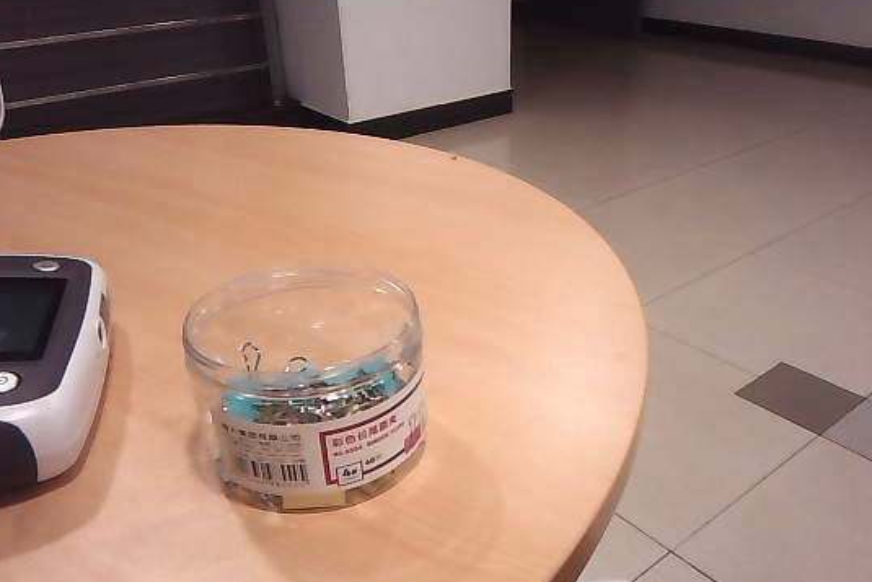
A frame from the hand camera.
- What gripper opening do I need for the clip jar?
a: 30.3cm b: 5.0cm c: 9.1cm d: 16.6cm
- c: 9.1cm
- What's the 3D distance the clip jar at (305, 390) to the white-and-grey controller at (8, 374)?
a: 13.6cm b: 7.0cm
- a: 13.6cm
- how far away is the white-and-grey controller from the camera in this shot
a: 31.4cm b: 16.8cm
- a: 31.4cm
